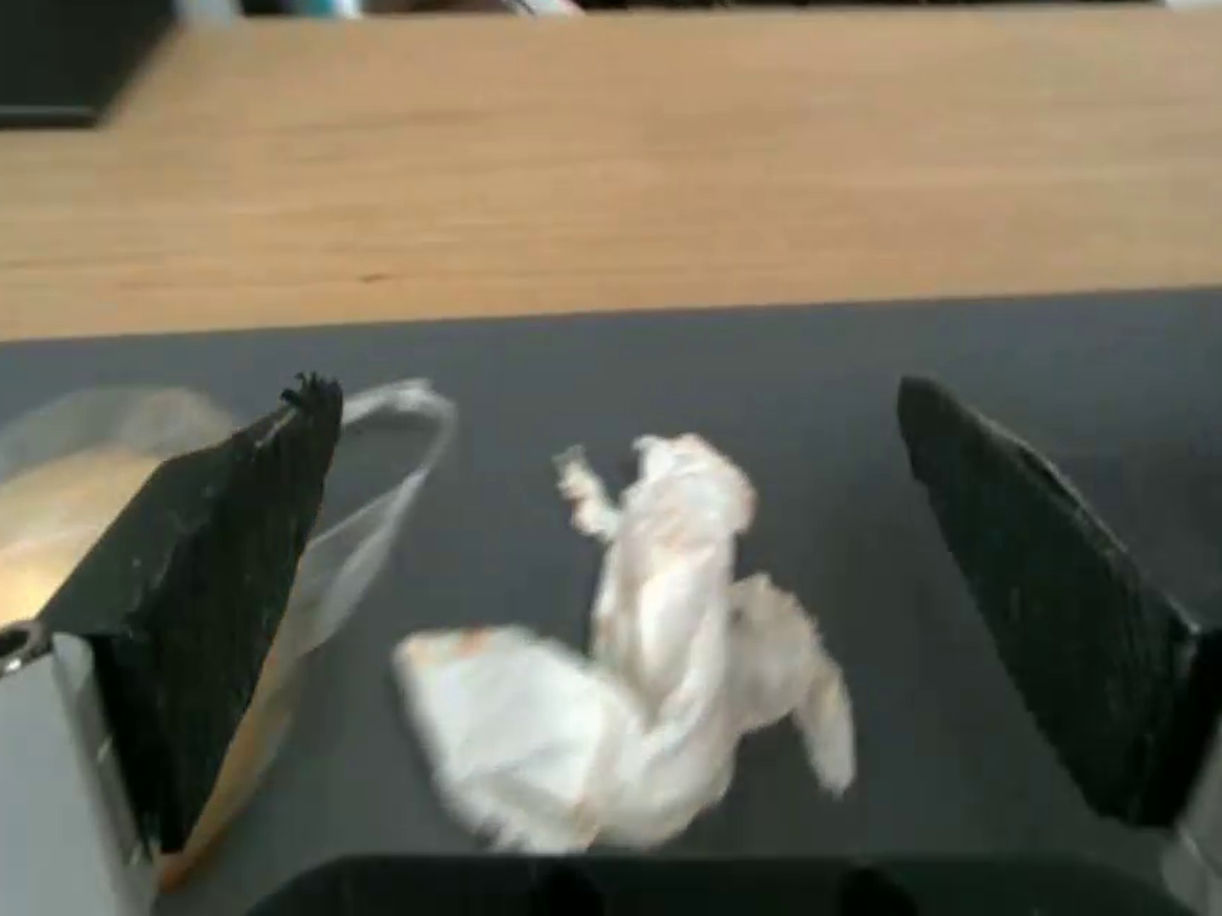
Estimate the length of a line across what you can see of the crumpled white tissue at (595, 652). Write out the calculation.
Real size ≈ 10.3 cm
Edges: (405, 705), (795, 597)
Size in the image = sqrt((795 - 405)^2 + (705 - 597)^2) = 405 px
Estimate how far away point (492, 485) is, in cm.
21.8
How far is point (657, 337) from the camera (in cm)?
26.1
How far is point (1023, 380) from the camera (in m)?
0.25
